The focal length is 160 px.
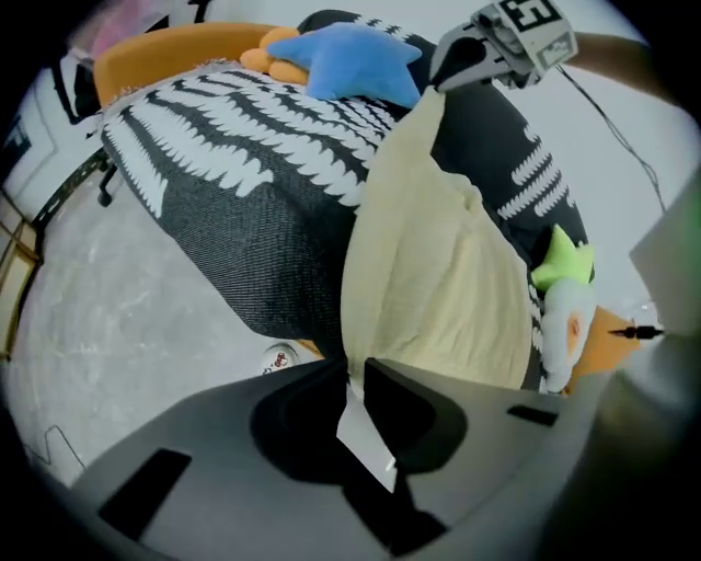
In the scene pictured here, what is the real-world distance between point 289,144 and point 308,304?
0.557ft

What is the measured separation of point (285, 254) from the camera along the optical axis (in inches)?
4.46

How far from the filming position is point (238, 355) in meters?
0.363

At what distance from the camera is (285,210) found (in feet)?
0.393

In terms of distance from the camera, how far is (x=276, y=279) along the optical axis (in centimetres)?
11.3

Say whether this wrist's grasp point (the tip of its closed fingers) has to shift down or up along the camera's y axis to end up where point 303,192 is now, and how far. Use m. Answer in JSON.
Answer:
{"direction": "up", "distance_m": 0.130}

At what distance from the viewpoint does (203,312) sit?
0.358 metres

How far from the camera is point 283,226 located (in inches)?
4.55

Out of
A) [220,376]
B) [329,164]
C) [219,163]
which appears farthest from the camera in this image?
[220,376]

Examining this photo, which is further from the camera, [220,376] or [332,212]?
[220,376]

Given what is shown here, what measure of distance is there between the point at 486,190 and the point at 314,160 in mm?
519

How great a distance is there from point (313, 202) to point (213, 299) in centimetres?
44.9

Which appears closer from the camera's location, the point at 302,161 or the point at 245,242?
the point at 245,242

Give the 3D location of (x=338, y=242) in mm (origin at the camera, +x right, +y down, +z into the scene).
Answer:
(-13, -32, 138)

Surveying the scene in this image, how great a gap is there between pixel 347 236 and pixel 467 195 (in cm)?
24.9

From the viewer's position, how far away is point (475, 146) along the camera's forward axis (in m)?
0.320

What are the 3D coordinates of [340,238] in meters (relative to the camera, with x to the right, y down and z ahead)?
(-0.012, -0.036, 0.138)

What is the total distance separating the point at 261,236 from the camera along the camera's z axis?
0.111 meters

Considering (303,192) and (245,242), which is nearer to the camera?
(245,242)

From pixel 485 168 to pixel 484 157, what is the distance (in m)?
0.032

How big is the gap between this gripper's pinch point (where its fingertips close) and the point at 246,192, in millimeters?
156

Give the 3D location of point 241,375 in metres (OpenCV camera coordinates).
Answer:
(-0.298, 0.253, 0.354)

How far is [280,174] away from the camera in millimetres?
127

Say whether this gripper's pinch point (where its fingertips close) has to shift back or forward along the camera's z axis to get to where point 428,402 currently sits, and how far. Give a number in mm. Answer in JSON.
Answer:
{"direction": "back", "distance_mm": 59}

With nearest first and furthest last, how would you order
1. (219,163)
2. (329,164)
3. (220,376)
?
(219,163)
(329,164)
(220,376)

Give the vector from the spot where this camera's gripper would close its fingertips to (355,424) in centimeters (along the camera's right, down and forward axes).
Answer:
(-0.4, 30.8, 22.6)

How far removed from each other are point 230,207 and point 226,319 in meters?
0.401
